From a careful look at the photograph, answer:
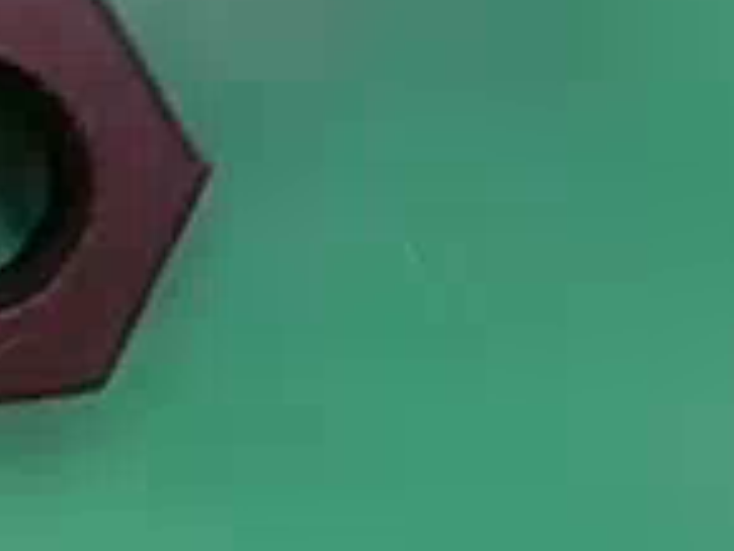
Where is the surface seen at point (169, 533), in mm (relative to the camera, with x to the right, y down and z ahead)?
(-51, 66, 281)

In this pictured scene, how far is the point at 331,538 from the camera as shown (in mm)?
301

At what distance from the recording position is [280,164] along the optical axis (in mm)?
279

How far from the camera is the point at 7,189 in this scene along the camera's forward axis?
25.1cm

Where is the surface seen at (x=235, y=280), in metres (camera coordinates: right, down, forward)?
(-0.034, 0.001, 0.278)

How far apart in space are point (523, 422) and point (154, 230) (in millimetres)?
147

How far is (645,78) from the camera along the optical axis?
1.069ft

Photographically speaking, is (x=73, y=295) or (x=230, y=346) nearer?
(x=73, y=295)

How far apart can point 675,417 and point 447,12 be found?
0.475 feet

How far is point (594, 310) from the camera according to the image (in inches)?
12.92

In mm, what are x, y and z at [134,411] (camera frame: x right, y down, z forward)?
(-59, 34, 272)

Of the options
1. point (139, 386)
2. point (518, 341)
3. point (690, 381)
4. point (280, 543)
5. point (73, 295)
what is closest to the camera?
point (73, 295)

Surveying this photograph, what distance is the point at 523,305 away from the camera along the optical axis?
0.317m

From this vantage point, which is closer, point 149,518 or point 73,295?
point 73,295

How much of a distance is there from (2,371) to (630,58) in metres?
0.204

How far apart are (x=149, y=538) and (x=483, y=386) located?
0.333ft

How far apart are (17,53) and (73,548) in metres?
0.132

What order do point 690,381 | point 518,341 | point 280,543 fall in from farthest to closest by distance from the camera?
1. point 690,381
2. point 518,341
3. point 280,543

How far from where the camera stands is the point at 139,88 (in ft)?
0.690

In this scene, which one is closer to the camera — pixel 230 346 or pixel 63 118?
pixel 63 118

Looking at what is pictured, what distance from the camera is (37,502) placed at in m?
0.266

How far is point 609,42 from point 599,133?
0.086 feet

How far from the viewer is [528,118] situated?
31.0 centimetres
